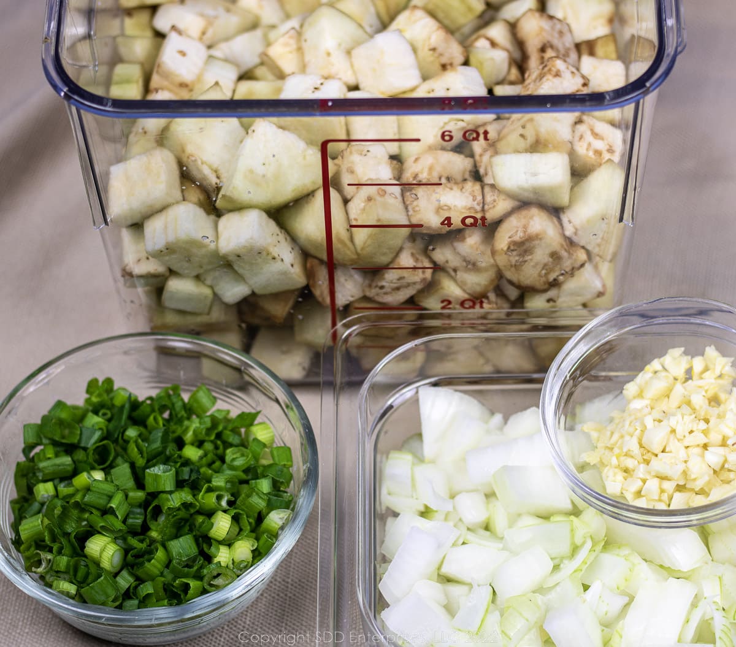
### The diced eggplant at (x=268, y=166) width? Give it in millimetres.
37 mm

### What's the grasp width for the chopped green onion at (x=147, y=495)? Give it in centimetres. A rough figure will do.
9 cm

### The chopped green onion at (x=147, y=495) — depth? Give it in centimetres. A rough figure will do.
50 cm

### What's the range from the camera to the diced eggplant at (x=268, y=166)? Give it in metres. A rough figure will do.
0.51 m

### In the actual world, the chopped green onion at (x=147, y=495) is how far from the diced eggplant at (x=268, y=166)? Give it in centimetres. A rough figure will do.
12 cm

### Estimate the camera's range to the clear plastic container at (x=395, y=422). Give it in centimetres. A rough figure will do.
53 cm

